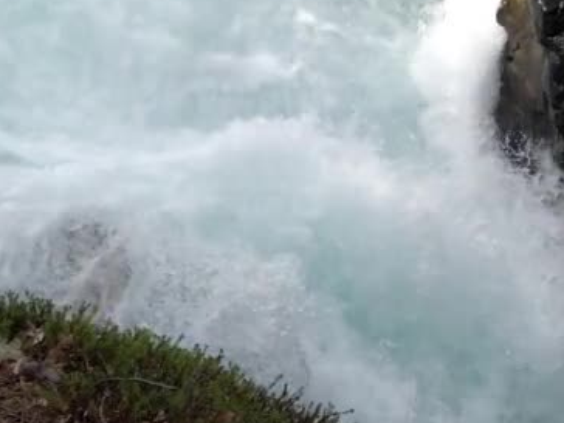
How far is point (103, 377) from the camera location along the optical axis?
4.68 meters

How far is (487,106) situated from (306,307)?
305 centimetres

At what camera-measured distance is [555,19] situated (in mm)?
6589

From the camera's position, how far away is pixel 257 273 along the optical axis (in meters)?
7.97

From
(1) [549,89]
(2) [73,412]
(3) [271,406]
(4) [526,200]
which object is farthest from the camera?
(4) [526,200]

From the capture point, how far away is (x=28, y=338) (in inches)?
201

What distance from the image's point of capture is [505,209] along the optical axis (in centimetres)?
856

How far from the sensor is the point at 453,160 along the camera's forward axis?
29.5 feet

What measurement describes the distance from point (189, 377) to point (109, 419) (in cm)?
58

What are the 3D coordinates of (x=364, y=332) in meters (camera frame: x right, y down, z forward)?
(0.73, 1.06, 7.88)

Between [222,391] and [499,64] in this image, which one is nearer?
[222,391]

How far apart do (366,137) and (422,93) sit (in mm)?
957

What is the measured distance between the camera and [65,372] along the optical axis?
16.0 feet

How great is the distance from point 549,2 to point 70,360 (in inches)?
168

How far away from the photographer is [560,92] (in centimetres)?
687

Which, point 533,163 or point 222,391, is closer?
point 222,391

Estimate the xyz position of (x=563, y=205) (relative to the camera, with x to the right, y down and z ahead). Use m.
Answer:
(2.65, -0.06, 8.29)

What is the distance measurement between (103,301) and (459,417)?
317cm

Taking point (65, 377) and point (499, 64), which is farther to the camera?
point (499, 64)

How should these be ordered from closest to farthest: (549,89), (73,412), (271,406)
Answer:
(73,412) → (271,406) → (549,89)

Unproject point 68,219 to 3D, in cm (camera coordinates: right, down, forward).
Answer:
(-190, 7, 817)

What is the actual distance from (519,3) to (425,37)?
1.69 meters

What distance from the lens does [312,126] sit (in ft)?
30.3
